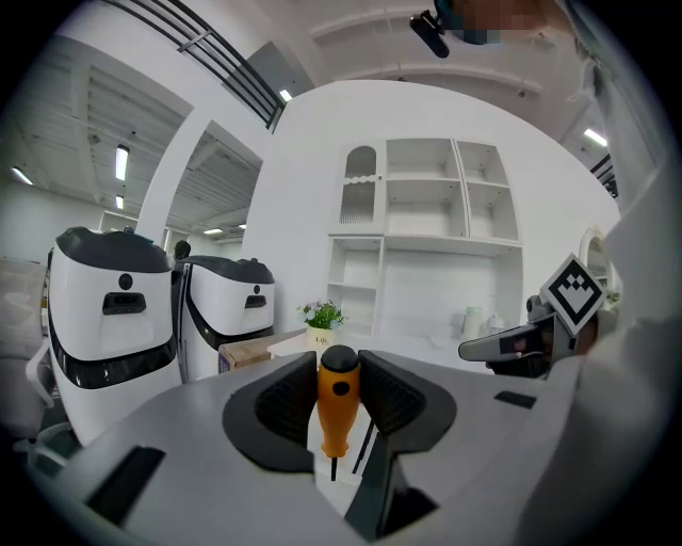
Relative to the camera, is point (377, 226) nearer than point (293, 182)?
1) Yes
2) No
Answer: 1
Distance of point (362, 252) relative to point (285, 334)?
1) 109.9 centimeters
2) 68.7 centimeters
3) 176.1 centimeters
4) 42.9 centimeters
Answer: 2
Estimate depth: point (467, 154).
1) 284.0 centimeters
2) 177.8 centimeters
3) 69.8 centimeters
4) 111.4 centimeters
Answer: 3
How far back from the lens is point (285, 334)?
1) 84.6 centimeters
2) 39.2 centimeters
3) 18.2 centimeters
4) 182.2 centimeters
Answer: 1
